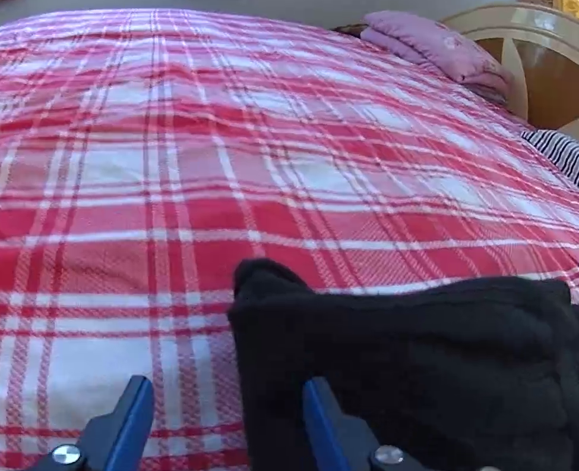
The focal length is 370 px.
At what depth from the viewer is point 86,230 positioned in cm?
18.0

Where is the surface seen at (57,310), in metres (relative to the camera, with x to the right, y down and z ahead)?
(-0.105, 0.032, 0.139)

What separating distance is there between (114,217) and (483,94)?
1.414 m

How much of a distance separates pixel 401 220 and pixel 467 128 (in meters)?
0.488

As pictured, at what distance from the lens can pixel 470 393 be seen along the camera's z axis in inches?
5.28

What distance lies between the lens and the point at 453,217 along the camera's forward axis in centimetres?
31.2

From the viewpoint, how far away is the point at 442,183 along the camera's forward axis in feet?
1.200

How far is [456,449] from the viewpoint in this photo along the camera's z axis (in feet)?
0.402

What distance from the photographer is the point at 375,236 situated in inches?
10.08

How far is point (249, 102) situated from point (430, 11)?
1.970 meters

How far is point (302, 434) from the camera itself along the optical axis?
12.3cm

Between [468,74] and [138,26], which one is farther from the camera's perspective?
[468,74]

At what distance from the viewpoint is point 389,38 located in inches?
51.59

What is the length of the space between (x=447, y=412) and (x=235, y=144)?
250 mm

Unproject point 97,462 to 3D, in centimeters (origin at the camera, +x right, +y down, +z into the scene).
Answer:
(-4.1, 5.0, 6.0)

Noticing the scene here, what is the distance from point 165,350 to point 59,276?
6.9cm

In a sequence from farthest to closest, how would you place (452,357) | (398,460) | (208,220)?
(208,220) > (452,357) > (398,460)

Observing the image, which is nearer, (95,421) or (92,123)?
(95,421)

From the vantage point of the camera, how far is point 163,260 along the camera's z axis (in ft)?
0.589

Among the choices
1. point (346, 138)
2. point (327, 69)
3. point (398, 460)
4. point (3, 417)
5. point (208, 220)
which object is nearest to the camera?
point (398, 460)

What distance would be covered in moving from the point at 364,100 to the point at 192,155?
0.349 m

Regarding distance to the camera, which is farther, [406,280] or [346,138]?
[346,138]

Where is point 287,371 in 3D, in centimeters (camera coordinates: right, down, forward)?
(0.0, 5.3, 13.6)
